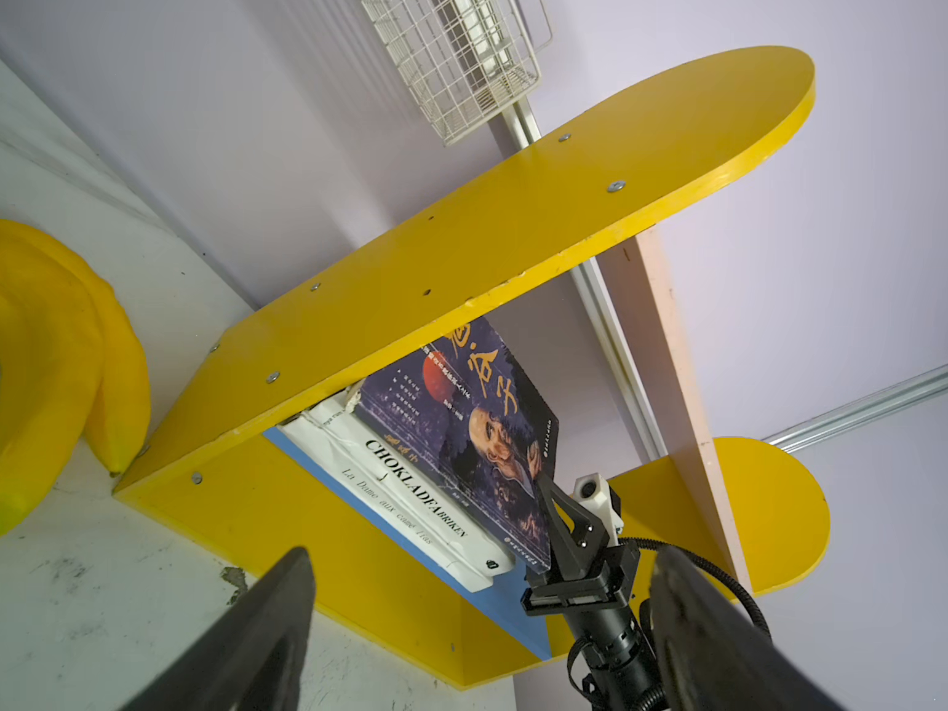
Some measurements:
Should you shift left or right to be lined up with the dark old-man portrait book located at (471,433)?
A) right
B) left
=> B
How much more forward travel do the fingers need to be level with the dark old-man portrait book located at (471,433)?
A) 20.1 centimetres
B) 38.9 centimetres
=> A
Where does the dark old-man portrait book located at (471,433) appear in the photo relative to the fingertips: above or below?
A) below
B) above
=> B
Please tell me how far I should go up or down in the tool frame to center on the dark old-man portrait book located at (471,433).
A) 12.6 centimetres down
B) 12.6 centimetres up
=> A
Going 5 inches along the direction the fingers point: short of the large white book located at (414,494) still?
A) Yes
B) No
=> A
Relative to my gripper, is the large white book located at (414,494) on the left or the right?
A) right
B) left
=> B
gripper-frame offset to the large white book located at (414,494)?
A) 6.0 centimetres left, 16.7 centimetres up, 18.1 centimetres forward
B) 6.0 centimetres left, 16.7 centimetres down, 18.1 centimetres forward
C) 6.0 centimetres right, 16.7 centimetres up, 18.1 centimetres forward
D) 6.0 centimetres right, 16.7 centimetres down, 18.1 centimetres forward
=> B
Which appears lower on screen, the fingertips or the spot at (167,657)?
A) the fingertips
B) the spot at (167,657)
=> B
